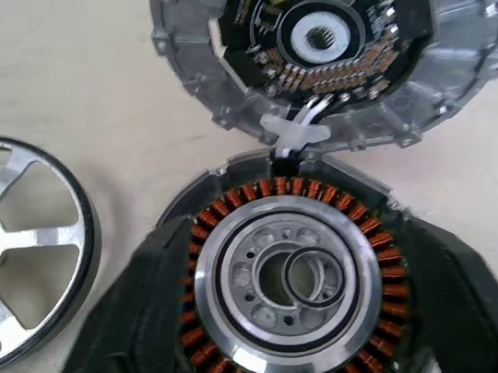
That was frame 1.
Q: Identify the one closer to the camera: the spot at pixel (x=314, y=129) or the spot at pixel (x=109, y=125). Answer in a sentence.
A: Comparing the spot at pixel (x=314, y=129) and the spot at pixel (x=109, y=125), the smaller distance from the camera belongs to the spot at pixel (x=314, y=129).
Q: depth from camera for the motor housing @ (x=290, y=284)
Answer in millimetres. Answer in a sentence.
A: In camera coordinates, the motor housing @ (x=290, y=284) has a depth of 110 millimeters.
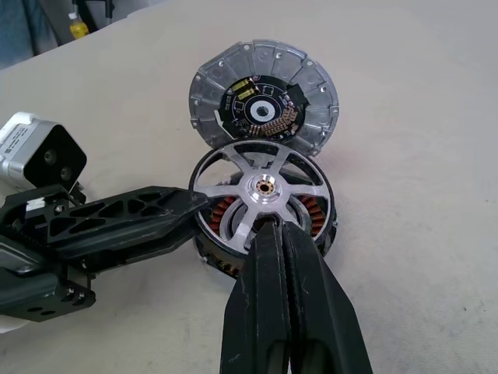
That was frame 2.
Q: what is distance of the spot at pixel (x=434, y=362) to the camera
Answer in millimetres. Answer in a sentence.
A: From where the picture was taken, the spot at pixel (x=434, y=362) is about 149 millimeters away.
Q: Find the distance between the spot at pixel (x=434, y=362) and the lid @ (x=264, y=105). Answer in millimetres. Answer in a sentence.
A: The real-world distance between the spot at pixel (x=434, y=362) and the lid @ (x=264, y=105) is approximately 162 millimeters.
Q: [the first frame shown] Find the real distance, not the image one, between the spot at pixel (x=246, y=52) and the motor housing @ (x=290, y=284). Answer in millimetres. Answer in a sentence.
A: In the real scene, the spot at pixel (x=246, y=52) and the motor housing @ (x=290, y=284) are separated by 70 millimeters, point to point.
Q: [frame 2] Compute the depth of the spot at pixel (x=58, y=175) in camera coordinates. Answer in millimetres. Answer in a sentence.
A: The camera depth at the spot at pixel (x=58, y=175) is 187 millimeters.
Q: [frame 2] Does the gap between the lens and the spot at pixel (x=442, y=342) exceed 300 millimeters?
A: No
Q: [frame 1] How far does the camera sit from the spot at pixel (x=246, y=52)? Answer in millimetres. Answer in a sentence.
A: The camera depth at the spot at pixel (x=246, y=52) is 104 millimeters.
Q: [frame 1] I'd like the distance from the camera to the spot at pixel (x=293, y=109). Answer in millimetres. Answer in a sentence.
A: Seen from the camera, the spot at pixel (x=293, y=109) lies at a depth of 118 millimeters.
